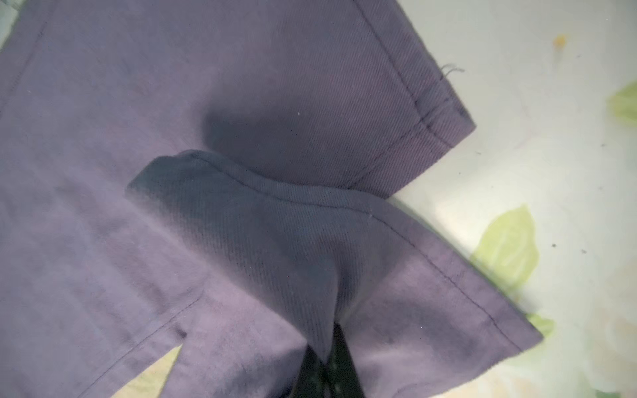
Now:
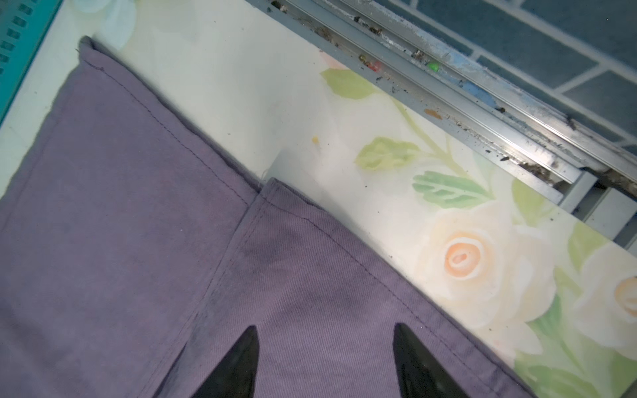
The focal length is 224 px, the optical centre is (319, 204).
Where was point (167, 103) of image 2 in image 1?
out of view
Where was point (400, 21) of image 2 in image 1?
out of view
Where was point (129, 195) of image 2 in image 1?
[226, 36]
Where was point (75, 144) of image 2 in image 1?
out of view
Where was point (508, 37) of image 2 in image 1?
out of view
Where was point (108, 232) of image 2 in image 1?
[184, 83]
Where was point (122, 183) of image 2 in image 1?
[217, 12]
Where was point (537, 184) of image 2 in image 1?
out of view
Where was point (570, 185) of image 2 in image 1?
out of view
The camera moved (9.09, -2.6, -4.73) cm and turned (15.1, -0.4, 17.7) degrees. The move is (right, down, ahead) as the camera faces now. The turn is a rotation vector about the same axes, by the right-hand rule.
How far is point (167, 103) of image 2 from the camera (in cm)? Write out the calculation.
In image 1: out of view, so can't triangulate
Depth by eye ≈ 18.5 cm
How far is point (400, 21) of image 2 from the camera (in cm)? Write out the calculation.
In image 1: out of view, so can't triangulate
Depth by eye ≈ 20.0 cm
